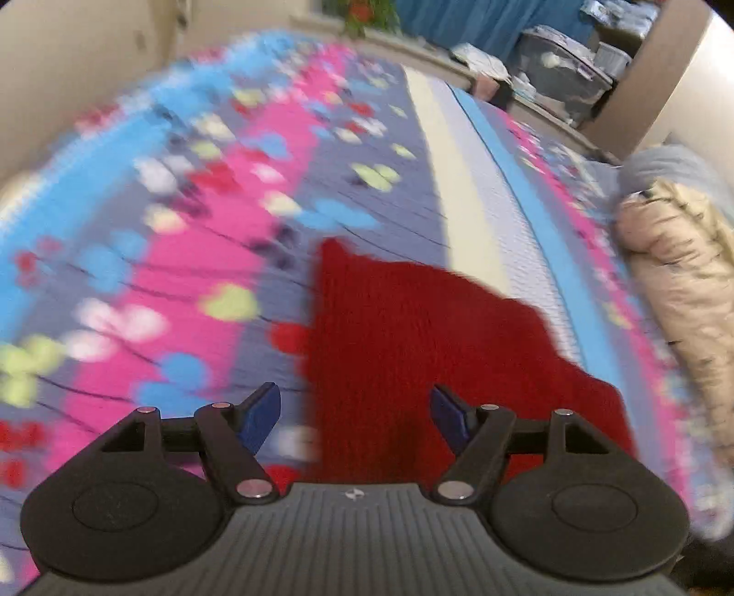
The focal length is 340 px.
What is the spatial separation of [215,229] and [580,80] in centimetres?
223.8

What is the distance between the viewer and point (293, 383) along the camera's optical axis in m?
0.258

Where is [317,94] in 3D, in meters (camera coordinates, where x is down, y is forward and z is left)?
(-0.464, 0.643, 0.086)

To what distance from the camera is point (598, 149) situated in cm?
164.4

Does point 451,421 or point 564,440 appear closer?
point 564,440

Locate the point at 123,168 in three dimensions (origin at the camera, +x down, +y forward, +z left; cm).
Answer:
(-17.6, 33.4, 29.7)

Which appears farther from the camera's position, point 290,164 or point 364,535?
point 290,164

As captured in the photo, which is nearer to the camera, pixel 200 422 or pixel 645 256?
pixel 200 422

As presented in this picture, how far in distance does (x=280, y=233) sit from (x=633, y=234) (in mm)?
880

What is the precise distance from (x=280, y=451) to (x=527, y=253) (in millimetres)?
483

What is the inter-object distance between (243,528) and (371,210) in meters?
0.416

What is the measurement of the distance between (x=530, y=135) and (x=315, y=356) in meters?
1.363

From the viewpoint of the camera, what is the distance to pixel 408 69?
111.2 centimetres

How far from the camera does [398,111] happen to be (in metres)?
0.725

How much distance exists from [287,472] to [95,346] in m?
0.181

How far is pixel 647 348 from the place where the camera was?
0.518 metres

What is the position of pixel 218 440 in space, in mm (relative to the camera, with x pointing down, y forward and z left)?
(34, 76, 35)

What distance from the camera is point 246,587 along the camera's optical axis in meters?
0.035

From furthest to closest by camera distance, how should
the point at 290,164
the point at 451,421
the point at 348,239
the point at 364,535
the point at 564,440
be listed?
the point at 290,164 → the point at 348,239 → the point at 451,421 → the point at 564,440 → the point at 364,535

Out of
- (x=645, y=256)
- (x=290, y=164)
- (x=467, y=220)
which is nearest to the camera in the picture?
(x=290, y=164)

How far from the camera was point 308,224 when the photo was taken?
1.228 ft

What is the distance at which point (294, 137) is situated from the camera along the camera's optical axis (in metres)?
0.492

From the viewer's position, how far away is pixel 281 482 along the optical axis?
20.9 cm
